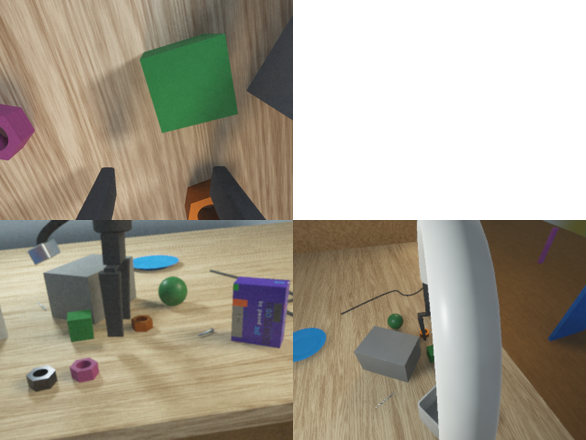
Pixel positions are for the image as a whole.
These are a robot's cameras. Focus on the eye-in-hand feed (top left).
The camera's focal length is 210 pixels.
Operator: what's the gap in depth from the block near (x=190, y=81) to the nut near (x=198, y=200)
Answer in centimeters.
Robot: About 5.0 cm
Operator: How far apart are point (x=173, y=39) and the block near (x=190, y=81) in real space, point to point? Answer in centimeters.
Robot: About 4.2 cm
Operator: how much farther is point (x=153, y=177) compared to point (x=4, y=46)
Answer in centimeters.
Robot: About 3.0 cm
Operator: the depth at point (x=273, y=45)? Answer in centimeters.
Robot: About 12.4 cm
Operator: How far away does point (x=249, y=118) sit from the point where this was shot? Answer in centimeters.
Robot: About 14.1 cm
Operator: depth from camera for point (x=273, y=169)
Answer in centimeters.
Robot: About 15.4 cm
